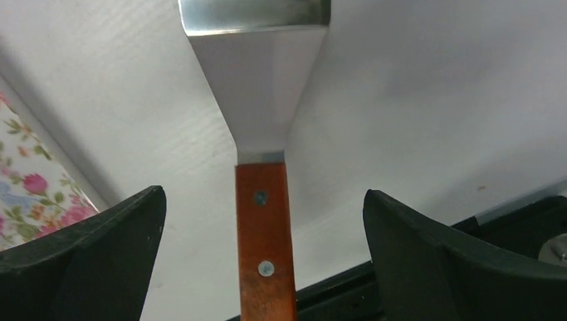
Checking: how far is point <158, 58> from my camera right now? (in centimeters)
17.8 cm
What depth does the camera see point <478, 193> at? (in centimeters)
21.8 cm
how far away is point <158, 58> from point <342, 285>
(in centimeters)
19.2 cm
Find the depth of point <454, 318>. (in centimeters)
7.4 cm
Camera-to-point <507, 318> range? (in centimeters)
5.9 cm
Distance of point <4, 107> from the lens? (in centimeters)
18.8 cm
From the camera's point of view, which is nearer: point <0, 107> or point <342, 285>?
Point <0, 107>
